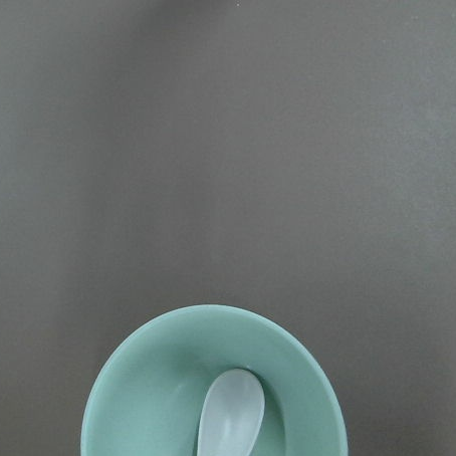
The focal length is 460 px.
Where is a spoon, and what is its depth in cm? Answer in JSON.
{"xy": [232, 414], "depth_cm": 27.3}
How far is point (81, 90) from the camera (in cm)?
42.0
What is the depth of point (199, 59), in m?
0.398
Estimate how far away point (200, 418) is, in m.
0.278
